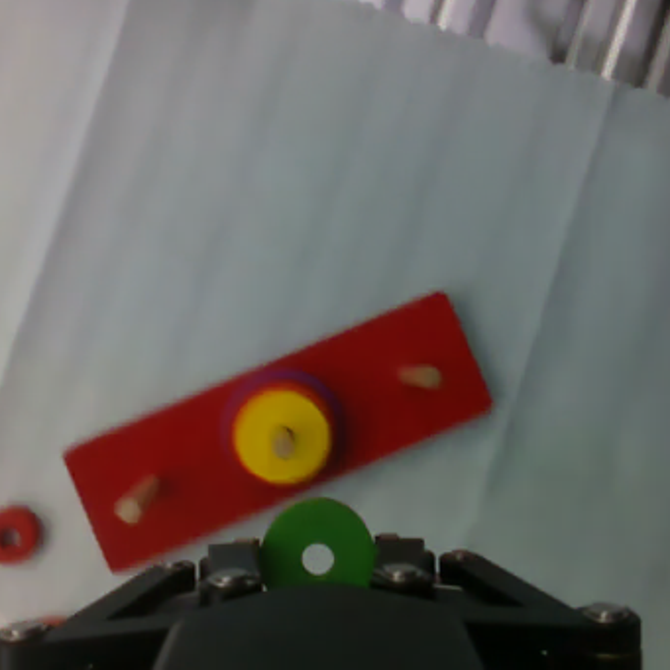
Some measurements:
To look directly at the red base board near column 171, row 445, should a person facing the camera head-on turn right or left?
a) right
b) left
a
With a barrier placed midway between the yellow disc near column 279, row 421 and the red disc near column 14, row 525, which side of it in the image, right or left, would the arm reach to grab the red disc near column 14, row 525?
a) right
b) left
b
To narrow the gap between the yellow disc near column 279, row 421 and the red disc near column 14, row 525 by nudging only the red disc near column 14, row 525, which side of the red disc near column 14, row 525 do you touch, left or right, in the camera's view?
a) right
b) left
b
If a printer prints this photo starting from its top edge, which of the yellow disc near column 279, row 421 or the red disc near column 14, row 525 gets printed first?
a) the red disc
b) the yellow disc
b
